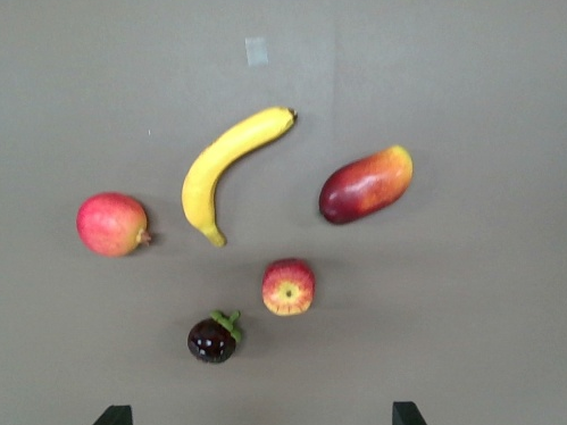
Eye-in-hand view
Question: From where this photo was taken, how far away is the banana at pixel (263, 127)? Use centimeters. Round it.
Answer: Looks like 50cm.

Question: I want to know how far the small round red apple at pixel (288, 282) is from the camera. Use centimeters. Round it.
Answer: Close to 52cm.

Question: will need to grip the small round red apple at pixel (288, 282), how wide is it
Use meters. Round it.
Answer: I'd put it at 0.06m.

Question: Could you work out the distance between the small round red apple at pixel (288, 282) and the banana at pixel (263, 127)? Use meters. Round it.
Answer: I get 0.18m.

